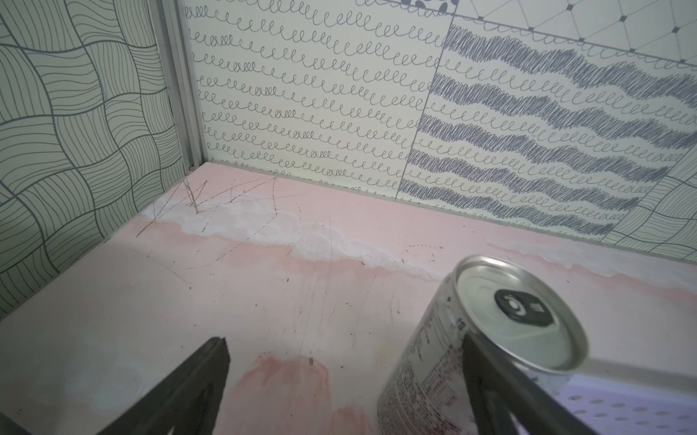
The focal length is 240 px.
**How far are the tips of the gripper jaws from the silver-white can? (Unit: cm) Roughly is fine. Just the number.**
7

